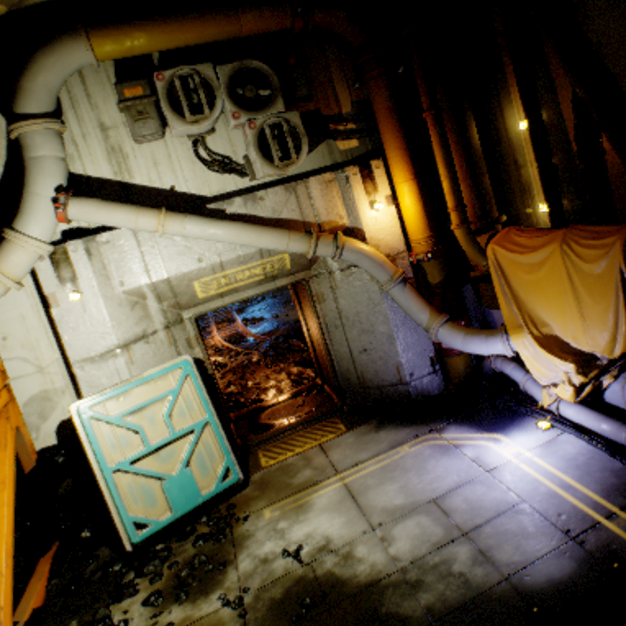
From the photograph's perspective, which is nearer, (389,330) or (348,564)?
(348,564)

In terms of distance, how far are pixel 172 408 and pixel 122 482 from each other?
3.46 ft

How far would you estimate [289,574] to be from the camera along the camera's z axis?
19.4ft

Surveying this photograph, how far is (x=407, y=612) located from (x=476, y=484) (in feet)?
5.98

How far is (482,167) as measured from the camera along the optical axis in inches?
316

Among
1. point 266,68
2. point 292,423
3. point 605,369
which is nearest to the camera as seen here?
point 605,369

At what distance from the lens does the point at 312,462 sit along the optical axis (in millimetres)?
8093

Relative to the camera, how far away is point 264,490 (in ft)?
25.6

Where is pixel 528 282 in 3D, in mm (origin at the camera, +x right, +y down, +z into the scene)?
(2956, -416, 6848)

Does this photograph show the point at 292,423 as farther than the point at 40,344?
Yes

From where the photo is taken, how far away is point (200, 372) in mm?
8669

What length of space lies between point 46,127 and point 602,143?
284 inches

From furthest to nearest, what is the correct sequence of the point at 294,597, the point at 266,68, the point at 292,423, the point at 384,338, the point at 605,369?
the point at 292,423 → the point at 384,338 → the point at 266,68 → the point at 605,369 → the point at 294,597

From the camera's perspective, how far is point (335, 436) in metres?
8.61

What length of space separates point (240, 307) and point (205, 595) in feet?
58.4

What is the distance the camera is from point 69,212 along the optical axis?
7.19m

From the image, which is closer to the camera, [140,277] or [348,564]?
[348,564]

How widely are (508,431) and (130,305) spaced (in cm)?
556

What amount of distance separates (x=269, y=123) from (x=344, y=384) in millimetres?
4495

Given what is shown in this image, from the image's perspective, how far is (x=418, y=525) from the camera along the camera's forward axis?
590 centimetres

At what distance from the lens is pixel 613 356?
5.94 m

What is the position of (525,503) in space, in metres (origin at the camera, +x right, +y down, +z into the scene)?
(2.28, 2.01, 5.58)

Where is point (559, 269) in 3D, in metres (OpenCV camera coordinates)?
(3.09, -0.54, 6.20)
